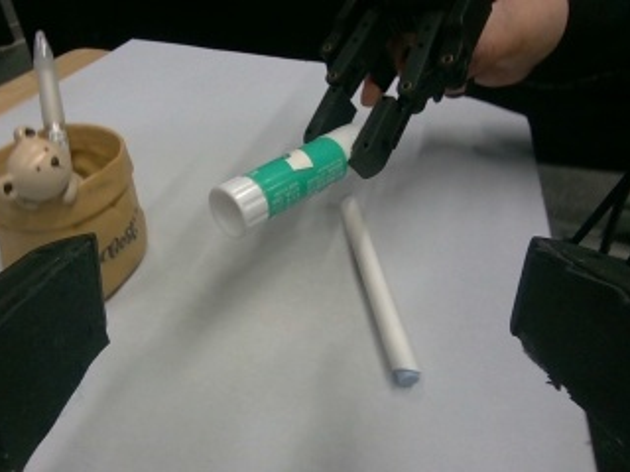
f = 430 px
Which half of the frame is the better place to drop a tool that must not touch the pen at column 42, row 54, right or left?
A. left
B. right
B
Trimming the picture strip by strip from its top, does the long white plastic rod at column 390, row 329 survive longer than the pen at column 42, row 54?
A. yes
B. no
A
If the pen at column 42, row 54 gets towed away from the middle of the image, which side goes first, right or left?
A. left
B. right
A
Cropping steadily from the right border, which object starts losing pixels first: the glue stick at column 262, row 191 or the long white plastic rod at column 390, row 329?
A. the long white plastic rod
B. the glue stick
A
